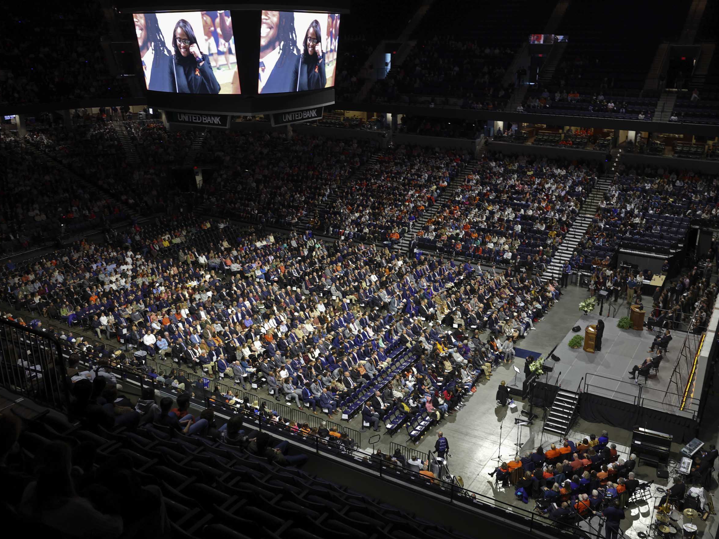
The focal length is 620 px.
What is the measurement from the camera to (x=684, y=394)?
20.3 m

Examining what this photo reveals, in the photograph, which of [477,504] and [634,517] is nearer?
[477,504]

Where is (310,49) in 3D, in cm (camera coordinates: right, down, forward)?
(-230, -1034, 2899)

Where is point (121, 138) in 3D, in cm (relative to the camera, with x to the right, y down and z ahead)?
(-2008, -1108, 5182)

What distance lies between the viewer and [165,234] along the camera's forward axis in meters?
36.8

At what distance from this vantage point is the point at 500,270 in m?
32.8

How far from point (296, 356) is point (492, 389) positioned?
7161 millimetres

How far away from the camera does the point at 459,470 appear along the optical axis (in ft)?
59.2

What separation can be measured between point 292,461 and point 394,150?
37925 millimetres

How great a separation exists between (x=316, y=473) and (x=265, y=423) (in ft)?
7.36

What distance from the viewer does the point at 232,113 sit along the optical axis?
2870 centimetres

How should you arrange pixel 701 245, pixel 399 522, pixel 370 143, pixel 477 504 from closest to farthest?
pixel 399 522 → pixel 477 504 → pixel 701 245 → pixel 370 143

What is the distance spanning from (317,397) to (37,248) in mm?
24010

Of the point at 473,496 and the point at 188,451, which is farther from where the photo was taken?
the point at 473,496

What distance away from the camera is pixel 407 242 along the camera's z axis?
120 ft

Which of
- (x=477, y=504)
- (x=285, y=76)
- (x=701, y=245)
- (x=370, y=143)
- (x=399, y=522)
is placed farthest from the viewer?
(x=370, y=143)

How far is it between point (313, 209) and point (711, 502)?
2966cm

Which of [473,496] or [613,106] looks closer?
[473,496]

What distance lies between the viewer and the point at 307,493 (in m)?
8.61

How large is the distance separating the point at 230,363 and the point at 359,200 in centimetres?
2048

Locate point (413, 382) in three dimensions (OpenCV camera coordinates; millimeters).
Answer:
(1839, 3842, 21055)

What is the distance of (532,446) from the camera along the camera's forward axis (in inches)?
761

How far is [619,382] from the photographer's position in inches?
842
